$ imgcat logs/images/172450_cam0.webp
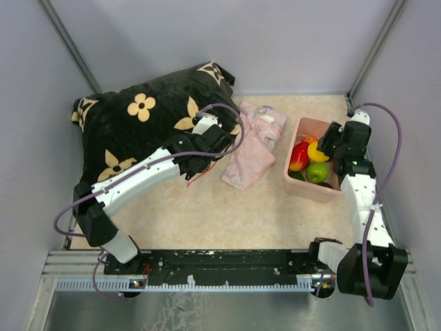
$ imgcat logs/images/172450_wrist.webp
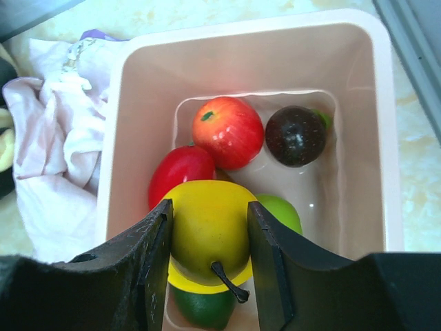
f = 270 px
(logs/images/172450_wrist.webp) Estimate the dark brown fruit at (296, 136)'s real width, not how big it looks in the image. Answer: About 6.1 centimetres
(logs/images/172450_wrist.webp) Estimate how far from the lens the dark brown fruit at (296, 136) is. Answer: About 26.2 centimetres
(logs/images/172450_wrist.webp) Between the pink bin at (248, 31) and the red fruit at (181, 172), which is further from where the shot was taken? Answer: The red fruit
